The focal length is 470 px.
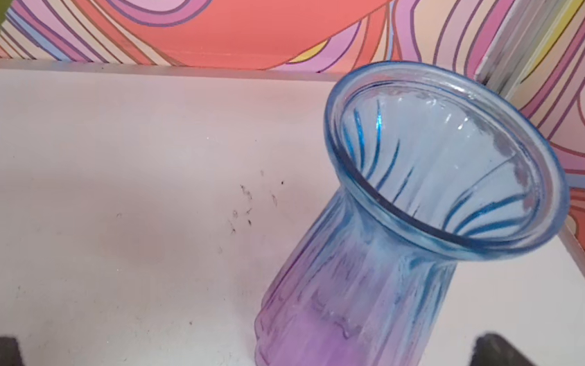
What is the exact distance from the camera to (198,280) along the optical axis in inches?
15.17

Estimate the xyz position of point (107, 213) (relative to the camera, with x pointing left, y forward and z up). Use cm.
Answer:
(16.3, 40.1, -2.3)

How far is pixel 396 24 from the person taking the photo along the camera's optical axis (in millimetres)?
565

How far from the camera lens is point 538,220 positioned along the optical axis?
194 millimetres

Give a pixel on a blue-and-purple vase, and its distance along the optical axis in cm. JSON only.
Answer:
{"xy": [399, 270], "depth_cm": 22.7}

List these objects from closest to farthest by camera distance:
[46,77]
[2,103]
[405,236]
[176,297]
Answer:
[405,236] < [176,297] < [2,103] < [46,77]

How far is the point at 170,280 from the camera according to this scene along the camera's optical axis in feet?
1.247

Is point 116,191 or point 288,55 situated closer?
point 116,191

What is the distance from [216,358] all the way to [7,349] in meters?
0.281

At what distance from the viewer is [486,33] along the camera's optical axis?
1.960 feet

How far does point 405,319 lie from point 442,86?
0.363ft

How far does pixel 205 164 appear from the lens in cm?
45.4

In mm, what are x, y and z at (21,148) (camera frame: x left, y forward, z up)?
(257, 419, 30)

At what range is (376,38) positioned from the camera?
576 millimetres

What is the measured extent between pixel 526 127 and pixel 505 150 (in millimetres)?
13

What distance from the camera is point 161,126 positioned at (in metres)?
0.471

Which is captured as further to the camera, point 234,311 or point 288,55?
point 288,55

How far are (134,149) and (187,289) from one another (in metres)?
0.146
